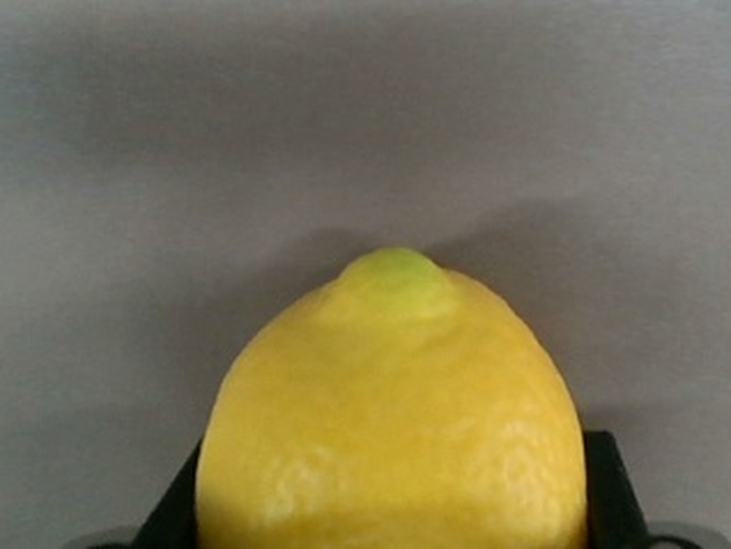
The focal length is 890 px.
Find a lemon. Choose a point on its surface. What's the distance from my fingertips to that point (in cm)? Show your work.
Where the fingertips would meet: pixel (407, 472), depth ≈ 16.4 cm
Lemon: pixel (391, 488), depth ≈ 11.2 cm
Ahead = object depth - fingertip depth = 11.2 - 16.4 = -5.2 cm
Right of the fingertips ≈ 0.1 cm
Down from the fingertips ≈ -1.7 cm
Straight-line distance = sqrt(ahead^2 + right^2 + down^2) = sqrt((-5.2)^2 + 0.1^2 + (-1.7)^2) = 5.5 cm
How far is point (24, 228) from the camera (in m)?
0.159
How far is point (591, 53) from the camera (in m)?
0.153
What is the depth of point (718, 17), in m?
0.152
